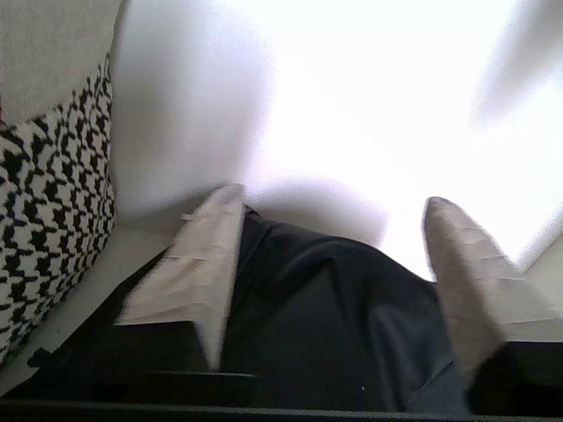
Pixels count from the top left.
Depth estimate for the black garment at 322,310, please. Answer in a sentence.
Seen from the camera, the black garment at 322,310 lies at a depth of 308 millimeters.
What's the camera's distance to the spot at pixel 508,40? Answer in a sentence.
In camera coordinates, the spot at pixel 508,40 has a depth of 363 millimeters.
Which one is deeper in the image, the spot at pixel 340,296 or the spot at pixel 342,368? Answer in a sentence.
Of the spot at pixel 342,368 and the spot at pixel 340,296, the more remote from the camera is the spot at pixel 340,296.
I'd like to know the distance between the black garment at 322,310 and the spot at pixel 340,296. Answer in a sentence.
As the crow flies, the black garment at 322,310 to the spot at pixel 340,296 is 22 millimeters.
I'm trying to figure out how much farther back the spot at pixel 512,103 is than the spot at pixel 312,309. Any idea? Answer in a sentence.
Along the depth axis, the spot at pixel 512,103 lies beyond the spot at pixel 312,309 by 88 millimeters.
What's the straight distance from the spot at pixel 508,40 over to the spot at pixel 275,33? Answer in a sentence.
As the crow flies, the spot at pixel 508,40 to the spot at pixel 275,33 is 229 millimeters.
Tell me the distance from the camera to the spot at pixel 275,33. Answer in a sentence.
The distance from the camera to the spot at pixel 275,33 comes out to 379 millimeters.
